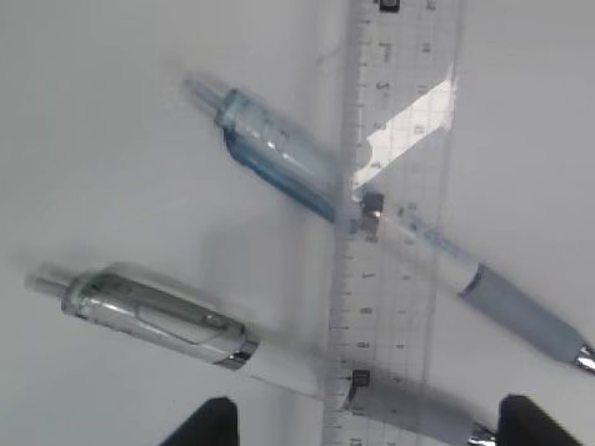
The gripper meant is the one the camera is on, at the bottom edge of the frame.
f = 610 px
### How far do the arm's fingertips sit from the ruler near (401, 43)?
104 millimetres

